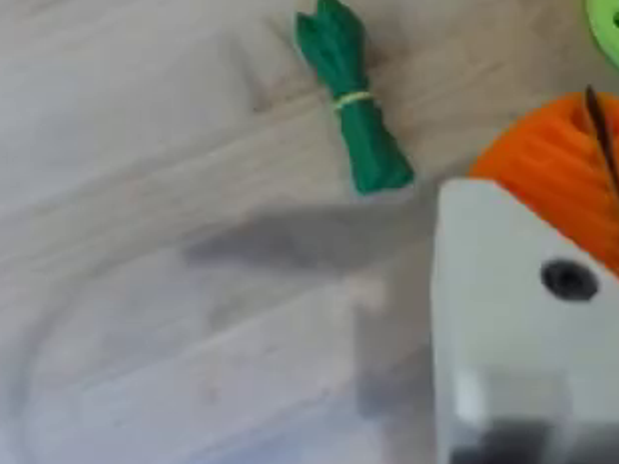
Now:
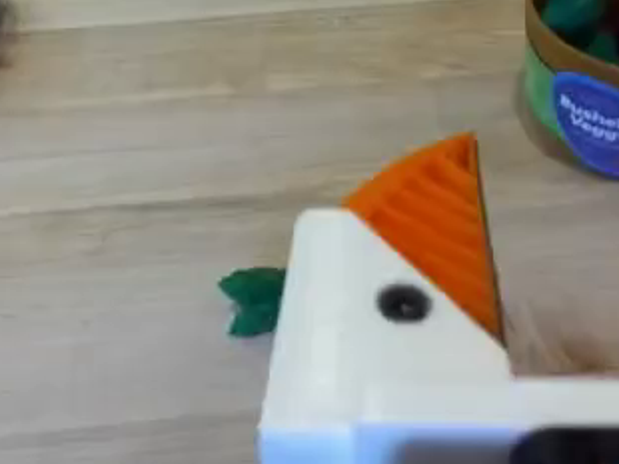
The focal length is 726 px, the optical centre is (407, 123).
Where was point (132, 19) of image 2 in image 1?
out of view
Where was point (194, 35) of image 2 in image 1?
out of view
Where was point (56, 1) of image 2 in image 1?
out of view
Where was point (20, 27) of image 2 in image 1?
out of view
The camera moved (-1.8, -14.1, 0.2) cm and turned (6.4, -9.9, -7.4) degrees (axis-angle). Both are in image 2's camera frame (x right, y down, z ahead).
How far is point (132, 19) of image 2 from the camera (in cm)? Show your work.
In image 1: out of view, so can't triangulate
Estimated depth ≈ 42.6 cm
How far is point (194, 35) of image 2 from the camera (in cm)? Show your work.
In image 1: out of view, so can't triangulate
Estimated depth ≈ 41.7 cm
